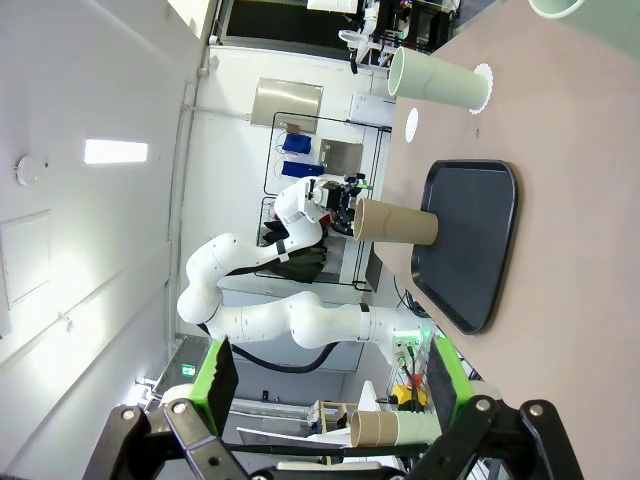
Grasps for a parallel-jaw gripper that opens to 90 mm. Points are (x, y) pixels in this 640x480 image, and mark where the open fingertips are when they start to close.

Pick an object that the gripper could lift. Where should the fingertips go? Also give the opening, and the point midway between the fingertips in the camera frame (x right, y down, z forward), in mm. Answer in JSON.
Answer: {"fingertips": [[500, 242], [522, 239]], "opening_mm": 50, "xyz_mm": [252, -17, 440]}

